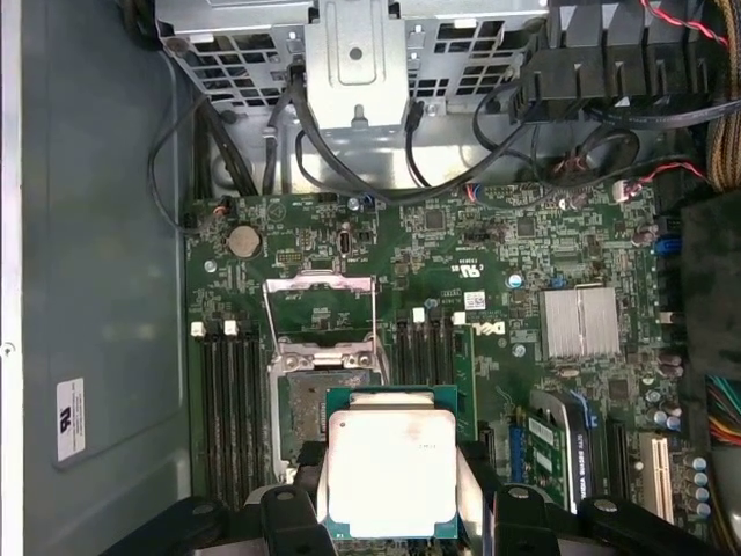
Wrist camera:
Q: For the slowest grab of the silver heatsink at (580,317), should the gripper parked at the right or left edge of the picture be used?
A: left
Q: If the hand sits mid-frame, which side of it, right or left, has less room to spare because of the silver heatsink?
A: right
